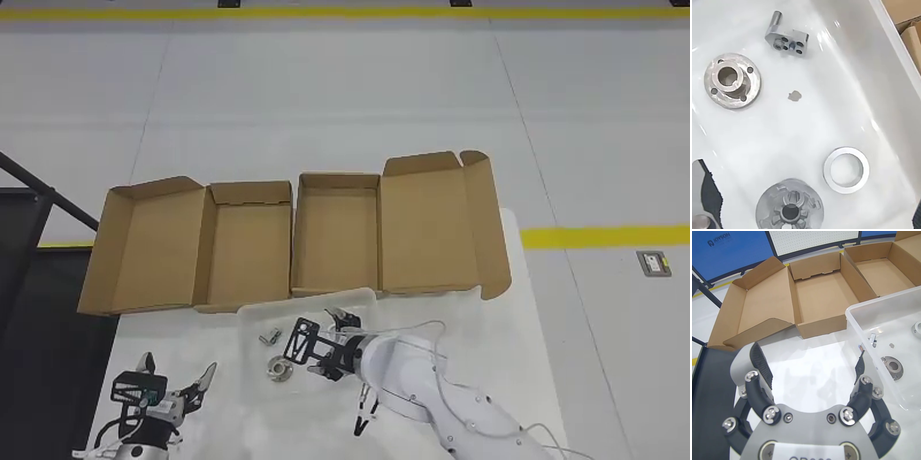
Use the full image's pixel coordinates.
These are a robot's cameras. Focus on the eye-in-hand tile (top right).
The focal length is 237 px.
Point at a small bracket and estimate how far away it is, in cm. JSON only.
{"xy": [788, 36], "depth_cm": 24.0}
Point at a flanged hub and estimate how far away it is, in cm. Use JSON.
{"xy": [731, 80], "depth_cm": 23.1}
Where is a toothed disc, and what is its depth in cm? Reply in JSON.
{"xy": [790, 214], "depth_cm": 20.1}
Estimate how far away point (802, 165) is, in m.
0.256
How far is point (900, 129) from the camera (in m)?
0.258
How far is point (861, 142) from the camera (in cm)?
26.3
